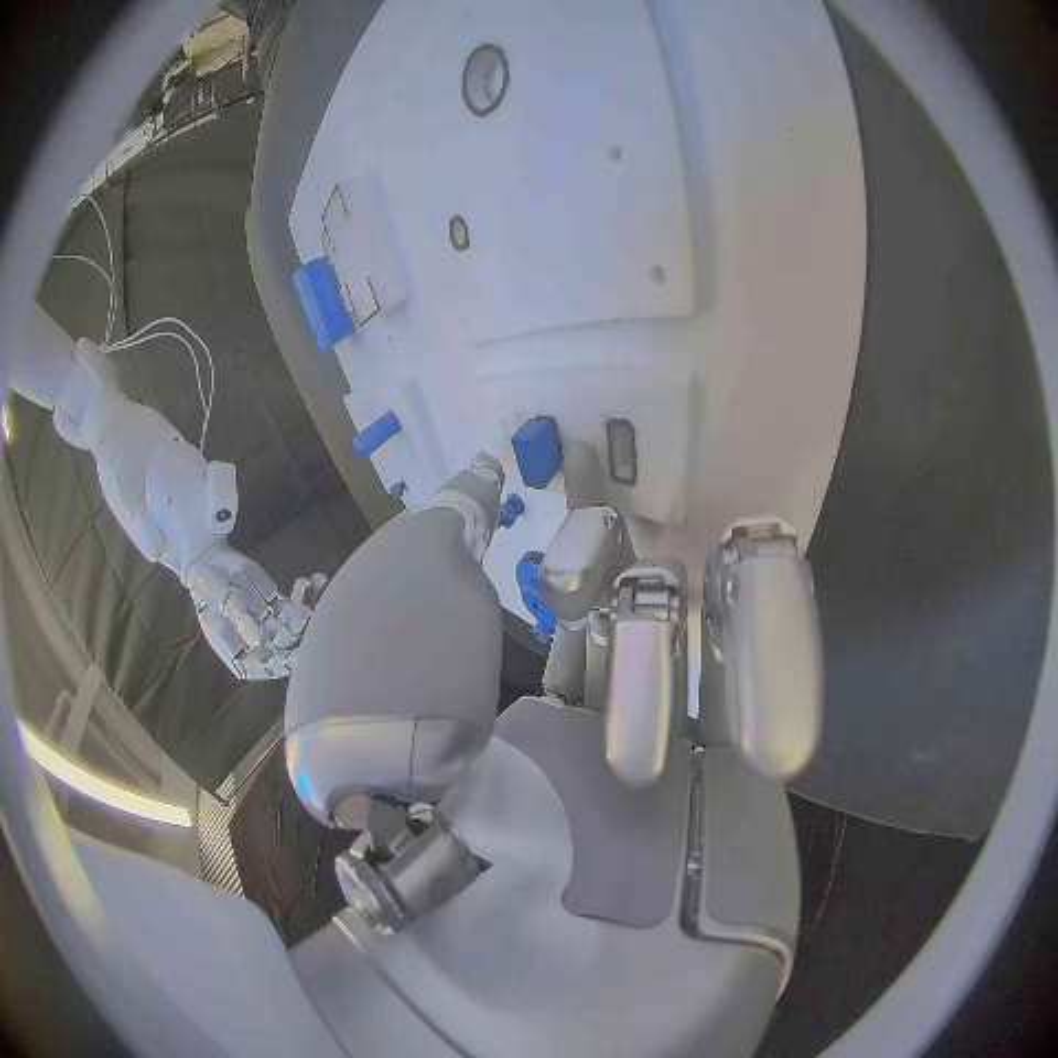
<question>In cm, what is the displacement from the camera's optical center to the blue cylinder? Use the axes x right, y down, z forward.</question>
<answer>(-11.2, -6.2, 20.5)</answer>
